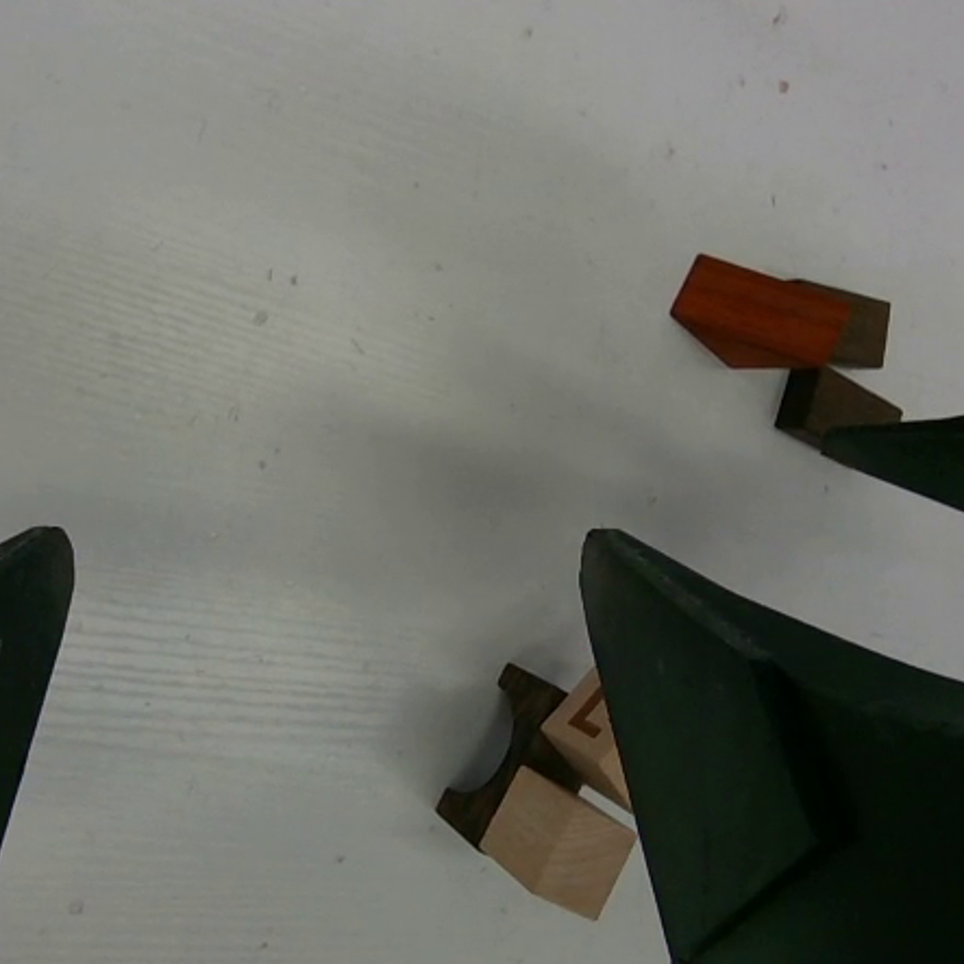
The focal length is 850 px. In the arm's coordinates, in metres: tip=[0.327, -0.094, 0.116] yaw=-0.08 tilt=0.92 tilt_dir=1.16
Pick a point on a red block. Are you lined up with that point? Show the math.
Red block: at (771, 316)
Going straight down, the gripper lands at: (175, 531)
Offset right in the picture ~ 0.219 m
Offset up in the picture ~ 0.078 m
Picture right, in the arm's axes = (cos(yaw), sin(yaw)) = (cos(-0.08), sin(-0.08)) = (0.997, -0.080)
Picture up, in the arm's axes = (-sin(yaw), cos(yaw)) = (0.080, 0.997)
Move = offset right * picture right + offset up * picture up = 0.219 * (0.997, -0.080) + 0.078 * (0.080, 0.997) = (0.225, 0.060) m
New position = tip + move = (0.327, -0.094) + (0.225, 0.060) = (0.552, -0.034) m
Distance to move = sqrt(0.225**2 + 0.060**2) = 0.233 m
Lined up (within 0.02 m)? 0.233 >= 0.02, so no
